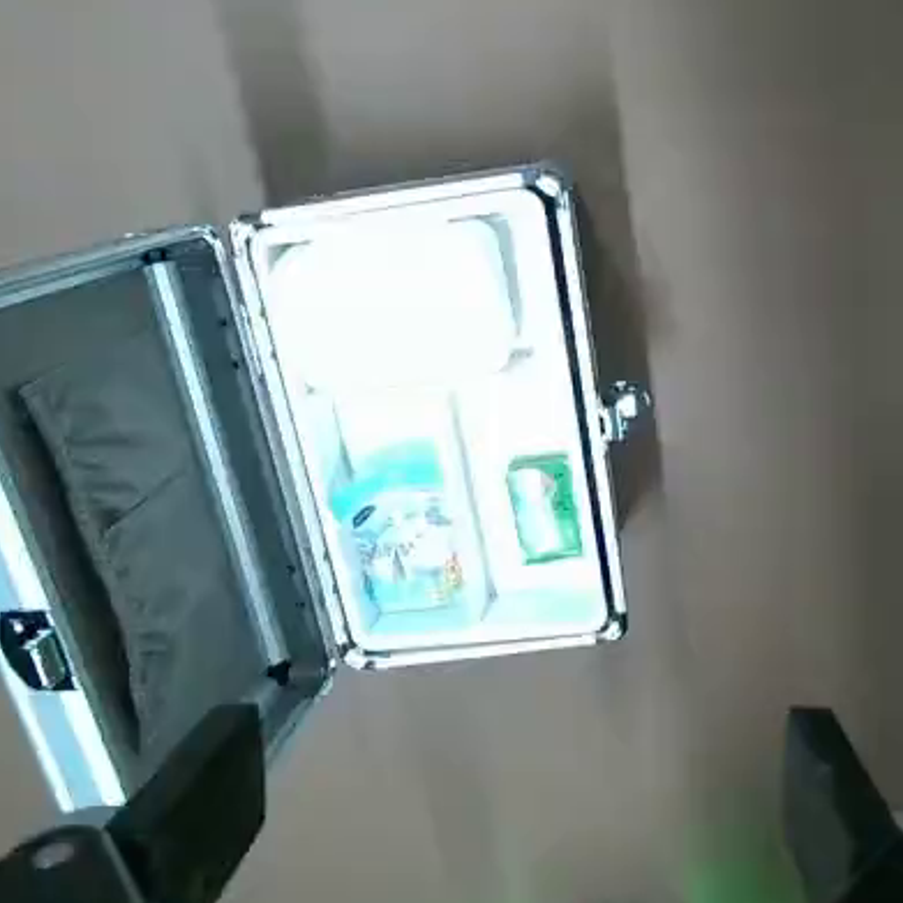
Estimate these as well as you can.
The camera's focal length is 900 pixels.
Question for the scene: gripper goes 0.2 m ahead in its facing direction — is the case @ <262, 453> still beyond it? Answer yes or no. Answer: Yes
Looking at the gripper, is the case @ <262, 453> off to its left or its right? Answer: Left
